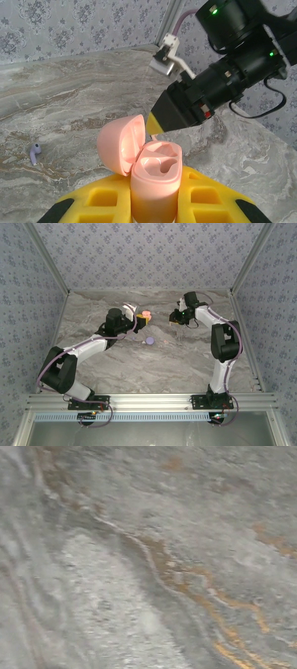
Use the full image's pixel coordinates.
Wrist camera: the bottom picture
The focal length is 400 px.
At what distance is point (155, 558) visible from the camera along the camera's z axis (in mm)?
181

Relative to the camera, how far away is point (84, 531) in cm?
20.5

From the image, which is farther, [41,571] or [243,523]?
[41,571]

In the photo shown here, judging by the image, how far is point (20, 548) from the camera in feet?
0.79

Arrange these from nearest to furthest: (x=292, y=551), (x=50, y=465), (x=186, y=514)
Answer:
(x=292, y=551) → (x=186, y=514) → (x=50, y=465)

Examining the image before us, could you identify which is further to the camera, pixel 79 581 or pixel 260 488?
pixel 79 581

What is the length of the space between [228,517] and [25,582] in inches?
5.51

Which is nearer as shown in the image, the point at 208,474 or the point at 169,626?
the point at 208,474

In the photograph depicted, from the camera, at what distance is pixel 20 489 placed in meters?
0.23

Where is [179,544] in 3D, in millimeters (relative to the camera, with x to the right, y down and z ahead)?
(14, -6, 171)

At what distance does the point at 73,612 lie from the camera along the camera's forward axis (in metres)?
0.22

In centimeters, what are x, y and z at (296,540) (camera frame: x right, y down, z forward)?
(5.4, -0.6, 14.1)

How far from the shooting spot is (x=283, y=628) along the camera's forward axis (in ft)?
0.49

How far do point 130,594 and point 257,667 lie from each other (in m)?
0.07

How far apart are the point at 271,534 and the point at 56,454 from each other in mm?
122

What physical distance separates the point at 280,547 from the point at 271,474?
27 millimetres

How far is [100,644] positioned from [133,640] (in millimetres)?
23

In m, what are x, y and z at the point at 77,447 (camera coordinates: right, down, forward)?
(-0.036, -0.055, 0.199)

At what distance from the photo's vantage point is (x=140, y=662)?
19.6 centimetres

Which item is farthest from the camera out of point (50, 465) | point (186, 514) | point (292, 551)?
point (50, 465)

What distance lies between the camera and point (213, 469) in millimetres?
156

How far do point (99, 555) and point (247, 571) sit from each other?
80 millimetres

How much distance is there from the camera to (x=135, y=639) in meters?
0.20
